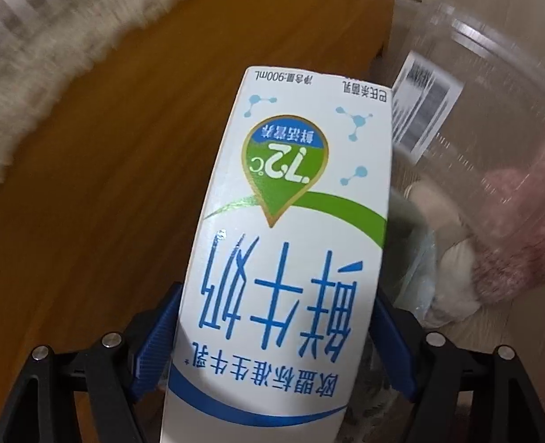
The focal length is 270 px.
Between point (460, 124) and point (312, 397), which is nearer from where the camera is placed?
point (312, 397)

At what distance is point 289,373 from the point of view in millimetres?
74

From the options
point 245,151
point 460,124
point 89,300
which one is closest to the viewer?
point 245,151

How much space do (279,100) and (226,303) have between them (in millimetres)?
76

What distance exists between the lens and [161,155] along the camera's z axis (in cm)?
12.5

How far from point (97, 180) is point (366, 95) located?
0.383 feet

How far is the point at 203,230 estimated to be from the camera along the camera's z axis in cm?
8.8

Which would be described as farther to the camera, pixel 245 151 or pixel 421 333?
pixel 245 151

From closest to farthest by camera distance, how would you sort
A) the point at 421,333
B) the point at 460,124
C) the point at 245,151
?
the point at 421,333, the point at 245,151, the point at 460,124

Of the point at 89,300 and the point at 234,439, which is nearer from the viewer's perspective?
the point at 234,439

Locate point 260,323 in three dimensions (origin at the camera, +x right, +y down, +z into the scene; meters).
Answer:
(-0.003, 0.030, 0.077)

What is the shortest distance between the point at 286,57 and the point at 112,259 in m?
0.182

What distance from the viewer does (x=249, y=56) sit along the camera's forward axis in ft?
0.478

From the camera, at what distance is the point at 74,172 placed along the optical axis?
0.085 m

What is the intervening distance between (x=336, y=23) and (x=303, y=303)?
0.904 ft

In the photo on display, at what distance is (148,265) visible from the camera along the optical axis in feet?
0.505

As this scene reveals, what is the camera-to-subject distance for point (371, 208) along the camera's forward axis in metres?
0.085

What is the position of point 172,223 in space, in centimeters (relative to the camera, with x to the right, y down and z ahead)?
(-6.1, 0.1, 15.8)

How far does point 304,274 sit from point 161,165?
0.302 feet

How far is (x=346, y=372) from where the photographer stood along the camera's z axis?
73 mm

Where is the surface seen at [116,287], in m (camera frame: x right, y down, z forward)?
(-0.088, 0.038, 0.134)

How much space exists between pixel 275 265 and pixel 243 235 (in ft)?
0.046

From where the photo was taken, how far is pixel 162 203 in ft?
0.464
